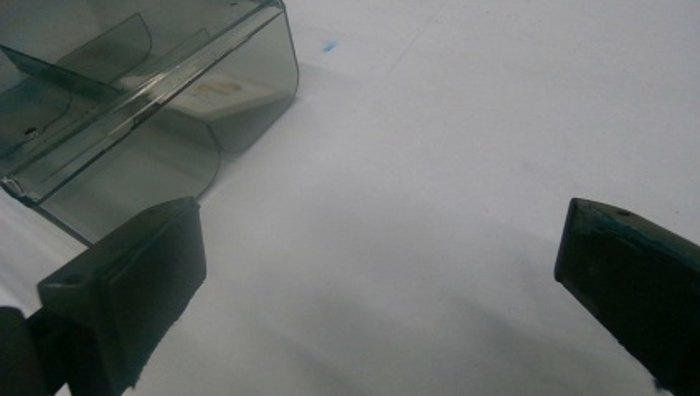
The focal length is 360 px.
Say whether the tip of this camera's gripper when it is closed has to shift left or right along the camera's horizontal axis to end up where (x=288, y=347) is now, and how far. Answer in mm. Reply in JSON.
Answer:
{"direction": "left", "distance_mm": 28}

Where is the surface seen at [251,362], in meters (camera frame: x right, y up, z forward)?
(-0.030, -0.051, 0.111)

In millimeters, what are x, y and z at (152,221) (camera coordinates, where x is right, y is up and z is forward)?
(-40, -5, 72)

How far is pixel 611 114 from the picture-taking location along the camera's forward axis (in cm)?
15.9

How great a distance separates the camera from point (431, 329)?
4.40 inches

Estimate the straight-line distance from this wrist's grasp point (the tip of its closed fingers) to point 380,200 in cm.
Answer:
3.2

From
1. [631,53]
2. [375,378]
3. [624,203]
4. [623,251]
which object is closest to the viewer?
[623,251]

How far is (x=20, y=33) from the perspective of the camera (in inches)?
8.58

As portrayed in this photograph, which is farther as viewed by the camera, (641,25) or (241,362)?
(641,25)

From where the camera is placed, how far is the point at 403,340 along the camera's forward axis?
0.111m

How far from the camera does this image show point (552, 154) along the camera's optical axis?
0.489 ft

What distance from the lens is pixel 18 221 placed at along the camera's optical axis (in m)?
0.159

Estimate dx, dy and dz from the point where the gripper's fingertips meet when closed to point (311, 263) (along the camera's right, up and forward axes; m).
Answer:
(-0.023, -0.017, 0.018)

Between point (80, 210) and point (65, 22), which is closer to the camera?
point (80, 210)

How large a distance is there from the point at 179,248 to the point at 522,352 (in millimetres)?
98

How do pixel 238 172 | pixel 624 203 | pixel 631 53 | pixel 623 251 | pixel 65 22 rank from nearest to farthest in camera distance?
1. pixel 623 251
2. pixel 624 203
3. pixel 238 172
4. pixel 631 53
5. pixel 65 22

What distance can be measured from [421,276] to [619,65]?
15.6cm

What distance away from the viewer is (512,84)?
0.585ft

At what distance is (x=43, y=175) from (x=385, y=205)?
111 millimetres

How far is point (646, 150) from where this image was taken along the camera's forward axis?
14.5 centimetres

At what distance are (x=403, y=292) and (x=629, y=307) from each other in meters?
0.063

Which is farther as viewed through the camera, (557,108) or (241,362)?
(557,108)

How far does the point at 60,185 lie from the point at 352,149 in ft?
0.347

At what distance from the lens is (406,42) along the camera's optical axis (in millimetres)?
212

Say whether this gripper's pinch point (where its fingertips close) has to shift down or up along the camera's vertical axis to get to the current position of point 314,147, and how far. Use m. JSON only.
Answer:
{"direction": "up", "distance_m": 0.030}

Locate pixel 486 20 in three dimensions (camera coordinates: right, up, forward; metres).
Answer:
(0.083, 0.108, 0.217)

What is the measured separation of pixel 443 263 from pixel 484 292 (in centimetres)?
1.6
